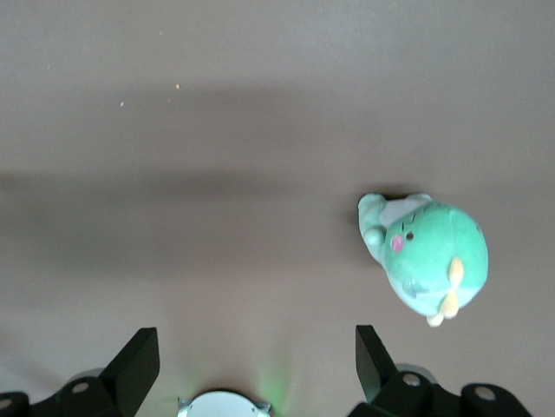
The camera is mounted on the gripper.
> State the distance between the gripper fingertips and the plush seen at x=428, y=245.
0.228 m.
